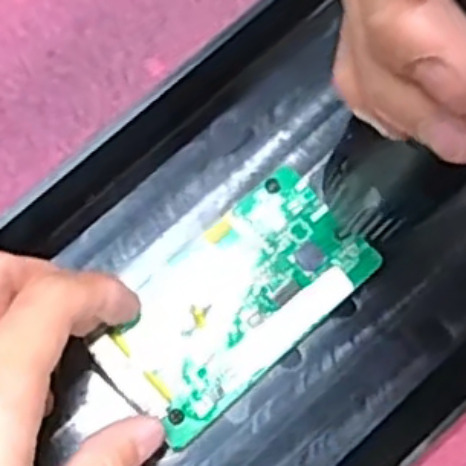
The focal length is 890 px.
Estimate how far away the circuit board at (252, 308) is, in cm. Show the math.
Edges: (126, 399), (330, 212)
Physical size ≈ 9.3 cm
Size in the image = √((330 − 126)² + (399 − 212)²) = 277 px
Distance from the camera = focal length × physical size / size in the image = 890 × 9.3 / 277 = 29.9 cm
